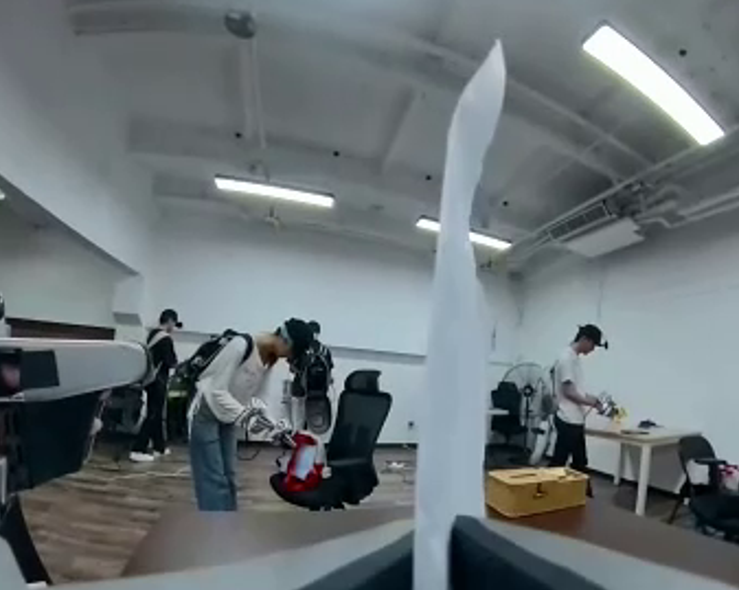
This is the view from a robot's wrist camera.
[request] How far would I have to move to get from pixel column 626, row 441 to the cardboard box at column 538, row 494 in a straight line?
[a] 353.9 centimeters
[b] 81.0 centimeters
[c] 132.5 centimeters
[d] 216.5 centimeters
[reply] d
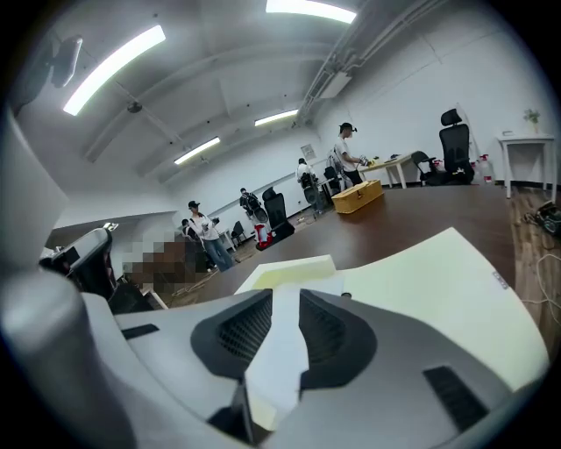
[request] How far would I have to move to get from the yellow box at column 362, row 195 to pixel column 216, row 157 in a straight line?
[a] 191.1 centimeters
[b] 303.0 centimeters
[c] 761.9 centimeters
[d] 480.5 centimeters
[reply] d
